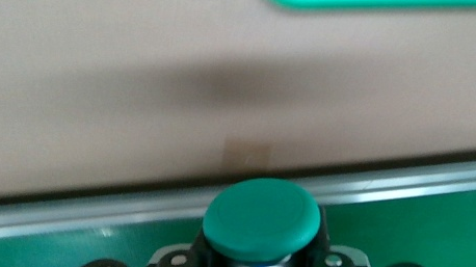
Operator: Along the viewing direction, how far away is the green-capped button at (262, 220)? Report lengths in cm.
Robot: The camera is 12.4 centimeters from the green-capped button at (262, 220).
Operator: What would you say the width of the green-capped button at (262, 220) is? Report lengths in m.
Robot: Something like 0.036 meters.
